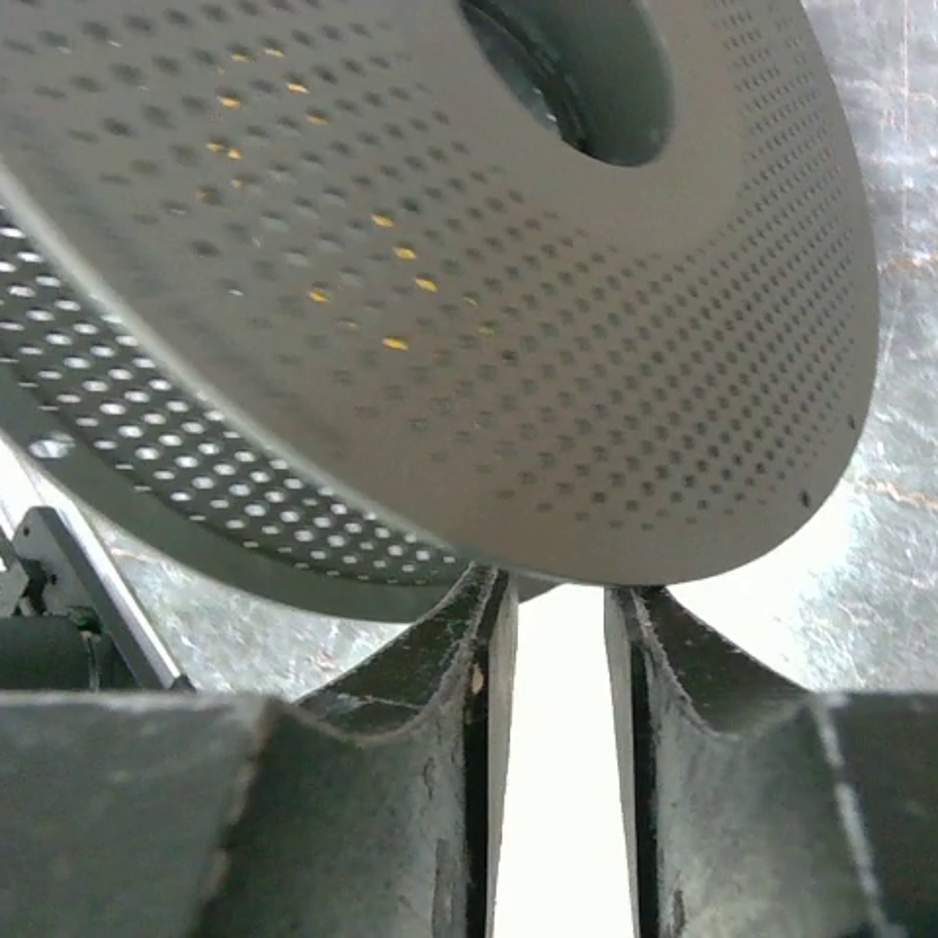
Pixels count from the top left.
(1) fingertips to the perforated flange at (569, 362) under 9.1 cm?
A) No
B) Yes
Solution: B)
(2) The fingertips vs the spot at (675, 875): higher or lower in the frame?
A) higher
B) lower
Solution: A)
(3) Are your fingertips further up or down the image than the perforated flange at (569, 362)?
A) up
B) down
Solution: B)
